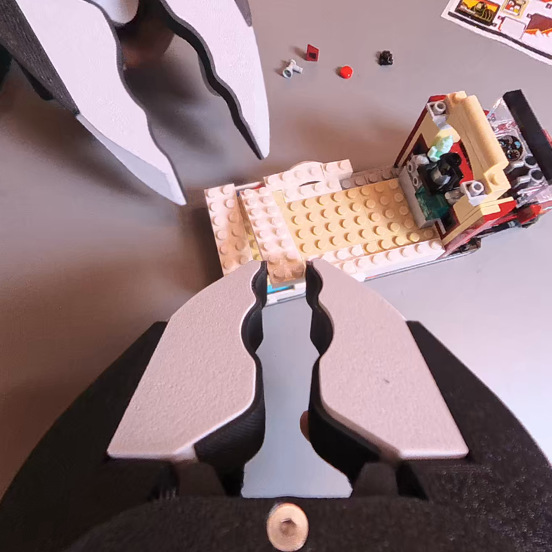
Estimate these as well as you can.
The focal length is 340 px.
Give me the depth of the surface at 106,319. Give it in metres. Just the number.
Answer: 0.187
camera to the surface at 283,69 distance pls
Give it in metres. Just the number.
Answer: 0.237
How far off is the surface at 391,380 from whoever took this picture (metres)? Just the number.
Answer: 0.076
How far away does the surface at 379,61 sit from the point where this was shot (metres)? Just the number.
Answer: 0.237
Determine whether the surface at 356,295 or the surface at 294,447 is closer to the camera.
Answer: surface at 356,295
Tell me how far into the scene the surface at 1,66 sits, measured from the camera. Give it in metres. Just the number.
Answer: 0.230
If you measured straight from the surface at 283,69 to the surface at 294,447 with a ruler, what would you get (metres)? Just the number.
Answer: 0.234
